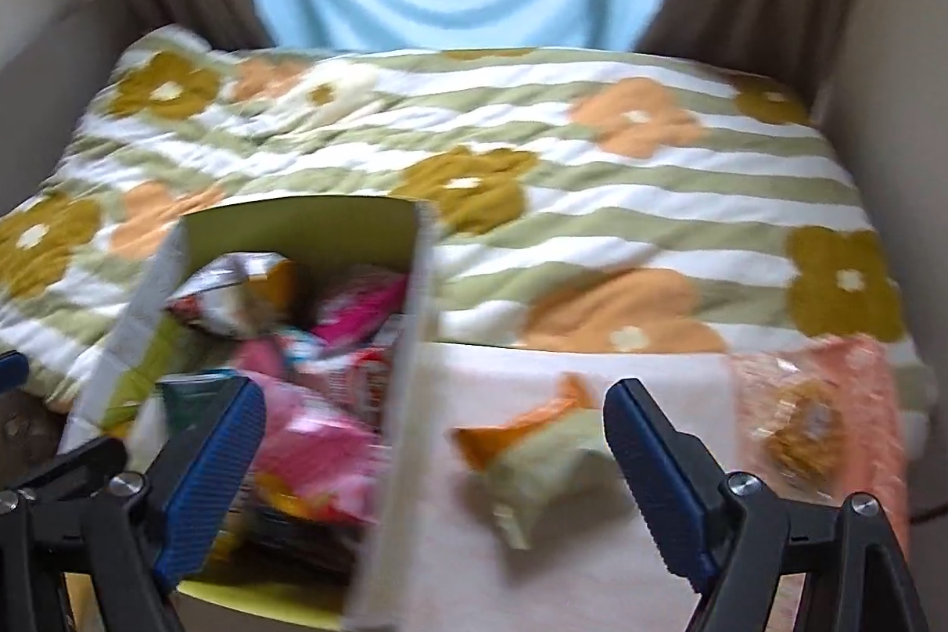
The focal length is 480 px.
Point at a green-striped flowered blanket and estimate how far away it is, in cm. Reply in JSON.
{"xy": [618, 201], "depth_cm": 74.4}
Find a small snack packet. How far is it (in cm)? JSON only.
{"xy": [366, 292], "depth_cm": 37.3}
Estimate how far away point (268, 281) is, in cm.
36.3
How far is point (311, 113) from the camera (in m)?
1.022
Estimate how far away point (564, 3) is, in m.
1.239
